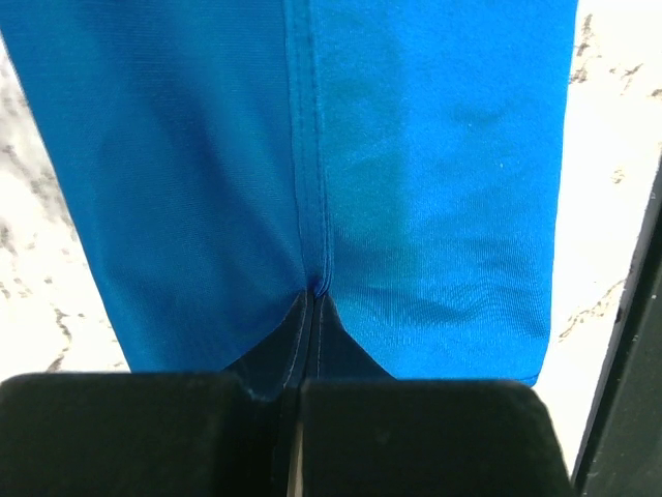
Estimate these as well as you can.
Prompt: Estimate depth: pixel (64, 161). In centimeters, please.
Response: about 11.5 centimeters

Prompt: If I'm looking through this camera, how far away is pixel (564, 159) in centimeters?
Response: about 15.5 centimeters

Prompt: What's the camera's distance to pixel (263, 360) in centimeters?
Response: about 8.4 centimeters

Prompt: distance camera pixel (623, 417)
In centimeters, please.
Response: about 23.4 centimeters

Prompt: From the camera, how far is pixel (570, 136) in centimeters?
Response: about 15.1 centimeters

